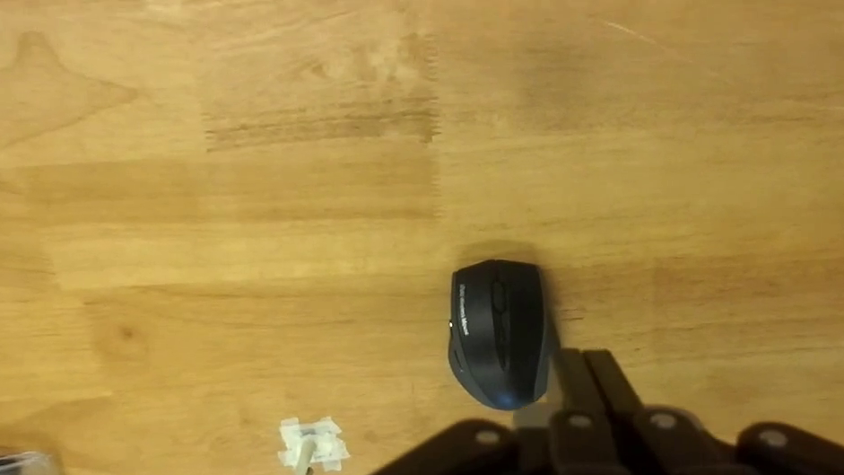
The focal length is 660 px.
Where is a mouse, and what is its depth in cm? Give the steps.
Position in the image: (501, 326)
Opposite edges: (503, 259), (503, 409)
Size in the image = 409 − 259 = 150 px
Actual size ≈ 9.4 cm
Depth = focal length × actual size / size in the image = 660 × 9.4 / 150 = 41.4 cm
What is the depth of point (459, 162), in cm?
38.7
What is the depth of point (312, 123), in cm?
38.0
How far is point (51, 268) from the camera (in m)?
0.414
